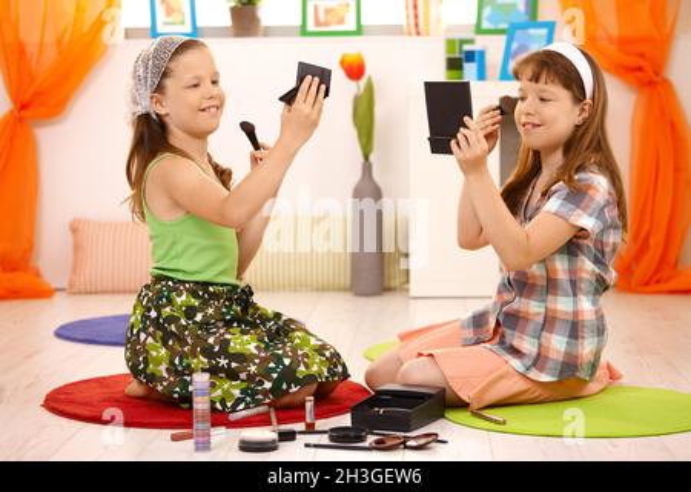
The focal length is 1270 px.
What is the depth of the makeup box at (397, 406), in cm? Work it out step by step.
Endpoints: (352, 408), (444, 410)
Physical span ~ 18.2 cm
Apparent span = sqrt((444 - 352)**2 + (410 - 408)**2) = 92 px
Distance from the camera = focal length * physical span / apparent span = 1270 * 18.2 / 92 = 251.2 cm
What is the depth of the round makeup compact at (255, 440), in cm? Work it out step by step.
Endpoints: (238, 442), (278, 441)
Physical span ~ 7.4 cm
Apparent span = sqrt((278 - 238)**2 + (442 - 441)**2) = 40 px
Distance from the camera = focal length * physical span / apparent span = 1270 * 7.4 / 40 = 234.9 cm
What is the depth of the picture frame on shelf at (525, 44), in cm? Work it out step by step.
Endpoints: (512, 23), (511, 80)
Physical span ~ 20.9 cm
Apparent span = sqrt((512 - 511)**2 + (80 - 23)**2) = 57 px
Distance from the camera = focal length * physical span / apparent span = 1270 * 20.9 / 57 = 465.7 cm
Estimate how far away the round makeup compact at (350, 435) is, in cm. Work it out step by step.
Endpoints: (327, 434), (367, 434)
Physical span ~ 7.4 cm
Apparent span = 367 - 327 = 40 px
Distance from the camera = focal length * physical span / apparent span = 1270 * 7.4 / 40 = 234.9 cm
